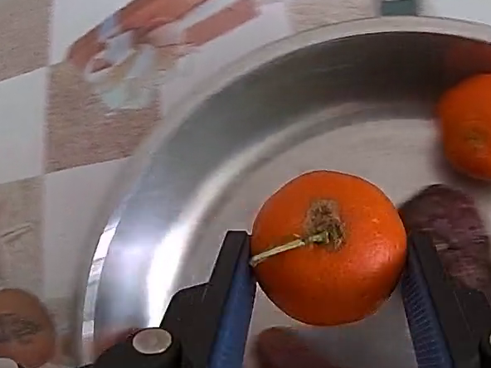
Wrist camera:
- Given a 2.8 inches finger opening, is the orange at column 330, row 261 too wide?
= No.
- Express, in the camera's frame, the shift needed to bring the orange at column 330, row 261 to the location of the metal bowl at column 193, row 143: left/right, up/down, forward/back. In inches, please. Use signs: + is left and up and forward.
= (+2.1, +0.8, +3.7)
